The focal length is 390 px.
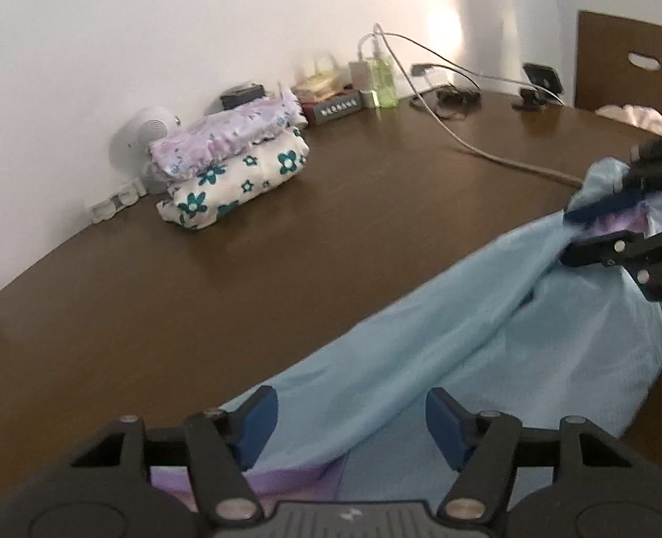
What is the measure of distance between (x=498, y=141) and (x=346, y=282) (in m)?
0.303

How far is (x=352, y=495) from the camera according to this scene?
148 millimetres

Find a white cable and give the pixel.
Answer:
(498,159)

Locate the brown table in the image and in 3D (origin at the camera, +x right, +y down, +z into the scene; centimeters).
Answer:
[300, 265], at (-2.4, -0.3, 30.6)

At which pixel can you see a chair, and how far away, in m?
[640,66], 0.626 m

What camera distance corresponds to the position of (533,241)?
0.220 m

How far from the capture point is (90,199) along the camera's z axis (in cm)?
55.7

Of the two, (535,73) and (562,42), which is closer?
(535,73)

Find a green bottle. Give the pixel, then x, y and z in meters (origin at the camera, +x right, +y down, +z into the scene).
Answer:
(384, 82), at (0.089, -0.329, 0.621)

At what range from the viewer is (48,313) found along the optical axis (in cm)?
36.4

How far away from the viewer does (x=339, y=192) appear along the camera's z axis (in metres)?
0.395

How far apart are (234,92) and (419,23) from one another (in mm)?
470

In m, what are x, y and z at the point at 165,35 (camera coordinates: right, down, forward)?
(-0.276, -0.390, 0.515)

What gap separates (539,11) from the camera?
0.910m

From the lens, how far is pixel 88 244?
48.7 centimetres

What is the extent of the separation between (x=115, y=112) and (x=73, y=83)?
9.5 cm

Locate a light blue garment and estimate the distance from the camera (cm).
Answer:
[457,323], 20.0 cm

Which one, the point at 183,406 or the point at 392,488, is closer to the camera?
the point at 392,488

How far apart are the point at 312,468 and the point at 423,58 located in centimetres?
88.7

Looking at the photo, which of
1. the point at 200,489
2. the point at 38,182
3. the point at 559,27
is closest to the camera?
the point at 200,489

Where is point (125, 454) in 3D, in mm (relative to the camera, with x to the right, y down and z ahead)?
(-46, 39, 70)

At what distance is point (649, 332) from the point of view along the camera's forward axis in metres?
0.160
